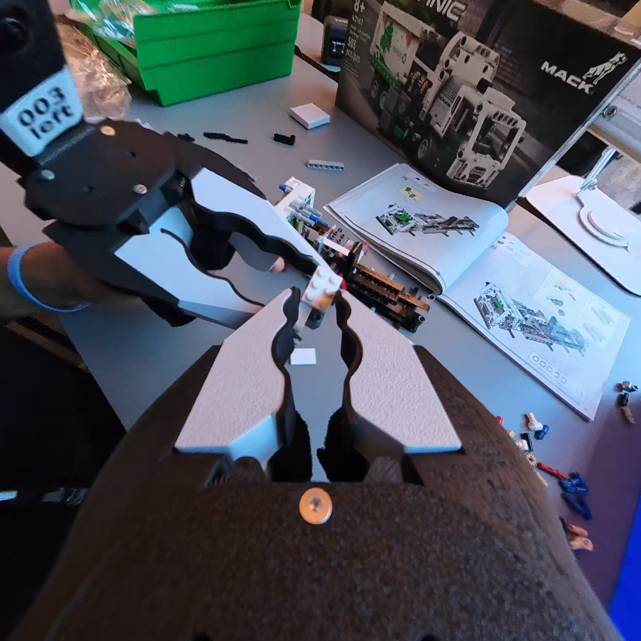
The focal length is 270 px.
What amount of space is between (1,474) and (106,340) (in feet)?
0.365

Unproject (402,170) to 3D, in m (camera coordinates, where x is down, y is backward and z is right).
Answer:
(-0.239, -0.427, 0.130)

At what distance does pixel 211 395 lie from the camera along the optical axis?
0.249ft

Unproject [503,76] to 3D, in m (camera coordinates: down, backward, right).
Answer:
(-0.275, -0.303, 0.206)

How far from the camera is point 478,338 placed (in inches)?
11.83

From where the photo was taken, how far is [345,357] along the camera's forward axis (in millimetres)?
112

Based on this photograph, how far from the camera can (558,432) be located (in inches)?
10.30

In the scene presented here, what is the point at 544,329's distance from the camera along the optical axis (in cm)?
31.5

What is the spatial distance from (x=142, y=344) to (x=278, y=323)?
20.5 centimetres

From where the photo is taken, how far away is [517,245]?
37.3 centimetres

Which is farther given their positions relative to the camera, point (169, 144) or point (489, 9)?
point (489, 9)

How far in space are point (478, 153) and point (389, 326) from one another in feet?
1.275

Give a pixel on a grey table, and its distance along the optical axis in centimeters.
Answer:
(468, 346), 29.4 centimeters

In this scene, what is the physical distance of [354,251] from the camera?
239 mm

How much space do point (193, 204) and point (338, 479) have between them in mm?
220

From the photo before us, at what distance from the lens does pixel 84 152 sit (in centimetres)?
14.2

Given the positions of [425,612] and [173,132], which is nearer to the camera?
[425,612]
